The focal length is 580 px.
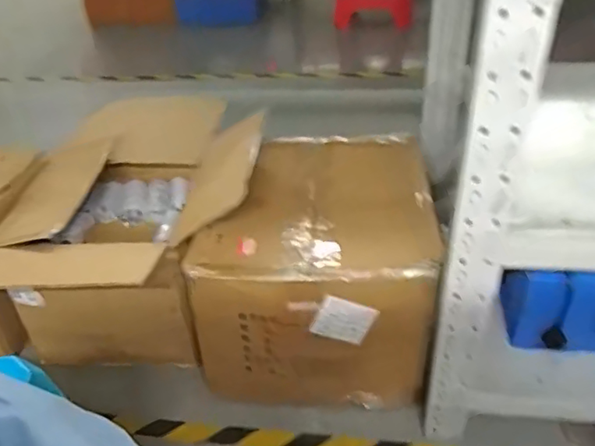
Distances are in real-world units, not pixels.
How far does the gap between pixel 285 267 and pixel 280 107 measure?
4.801ft

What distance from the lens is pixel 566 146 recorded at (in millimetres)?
1005

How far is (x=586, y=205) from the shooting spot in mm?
908

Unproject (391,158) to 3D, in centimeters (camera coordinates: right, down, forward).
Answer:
(21.2, -14.5, 132.6)

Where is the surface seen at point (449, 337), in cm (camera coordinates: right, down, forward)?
(26.3, 19.8, 102.5)

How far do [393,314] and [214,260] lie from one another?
1.155 feet

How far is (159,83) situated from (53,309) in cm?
173.6

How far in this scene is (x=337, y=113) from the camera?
7.716 ft

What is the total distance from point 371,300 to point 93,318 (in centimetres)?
64.6

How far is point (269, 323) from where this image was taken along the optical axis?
110.9 cm

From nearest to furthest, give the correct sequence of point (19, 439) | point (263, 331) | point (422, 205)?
1. point (19, 439)
2. point (263, 331)
3. point (422, 205)

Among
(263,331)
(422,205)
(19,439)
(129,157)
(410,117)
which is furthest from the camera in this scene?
(410,117)

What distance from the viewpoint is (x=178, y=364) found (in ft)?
4.444

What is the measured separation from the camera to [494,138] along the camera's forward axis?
0.772 meters

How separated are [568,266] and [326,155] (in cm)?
63.0

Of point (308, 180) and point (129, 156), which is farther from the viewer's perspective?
point (129, 156)

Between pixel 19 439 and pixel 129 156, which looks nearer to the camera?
pixel 19 439

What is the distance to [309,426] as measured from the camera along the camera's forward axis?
4.105 feet

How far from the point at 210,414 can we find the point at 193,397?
0.058 meters

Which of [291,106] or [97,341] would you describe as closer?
[97,341]

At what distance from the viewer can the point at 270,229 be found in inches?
47.02

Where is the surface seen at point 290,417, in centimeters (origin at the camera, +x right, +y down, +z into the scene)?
(-1.6, 42.4, 126.6)

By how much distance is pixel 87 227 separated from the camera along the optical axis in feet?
4.581
